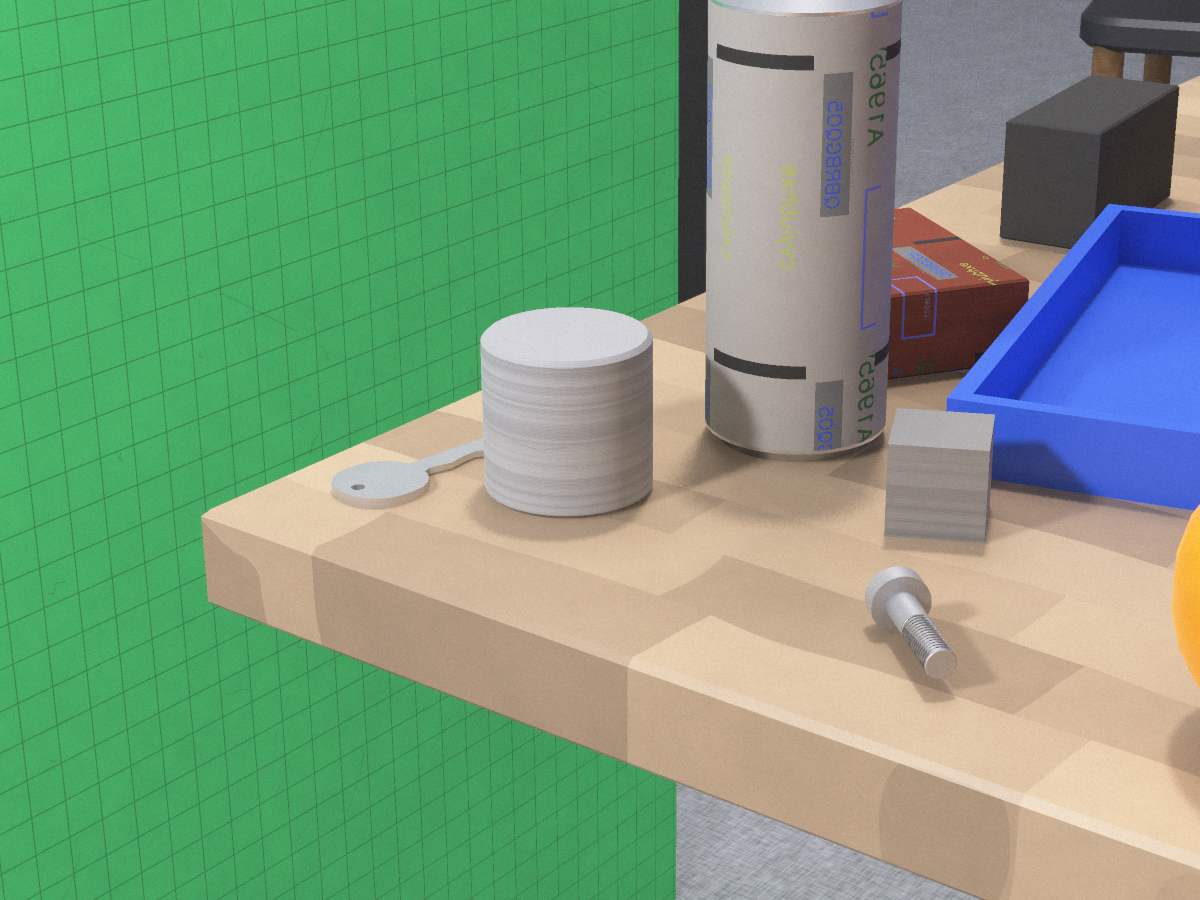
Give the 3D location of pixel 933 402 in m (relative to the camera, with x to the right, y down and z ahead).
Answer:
(0.102, -0.014, 0.706)

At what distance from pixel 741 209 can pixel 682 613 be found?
126 mm

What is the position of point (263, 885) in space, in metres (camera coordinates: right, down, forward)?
(-0.180, 0.232, 1.234)

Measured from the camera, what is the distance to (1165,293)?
790 mm

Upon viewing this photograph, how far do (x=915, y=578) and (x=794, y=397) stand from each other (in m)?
0.106

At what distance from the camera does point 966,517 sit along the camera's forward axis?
608mm

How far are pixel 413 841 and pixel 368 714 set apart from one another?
10.1cm

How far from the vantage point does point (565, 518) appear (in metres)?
0.628

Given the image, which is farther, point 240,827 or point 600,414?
point 240,827

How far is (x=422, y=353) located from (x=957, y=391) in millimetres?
619

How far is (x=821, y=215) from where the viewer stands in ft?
2.070

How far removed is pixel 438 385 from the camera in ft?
4.116

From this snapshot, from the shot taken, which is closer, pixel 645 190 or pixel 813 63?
pixel 813 63

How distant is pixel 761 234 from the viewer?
636mm

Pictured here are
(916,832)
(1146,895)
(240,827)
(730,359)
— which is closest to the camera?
(1146,895)

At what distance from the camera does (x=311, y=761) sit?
4.075 feet

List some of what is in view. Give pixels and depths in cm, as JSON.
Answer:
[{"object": "bolt", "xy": [909, 617], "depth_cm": 54.6}, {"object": "block", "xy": [939, 475], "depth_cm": 60.5}]

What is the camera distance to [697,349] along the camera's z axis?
0.752 m
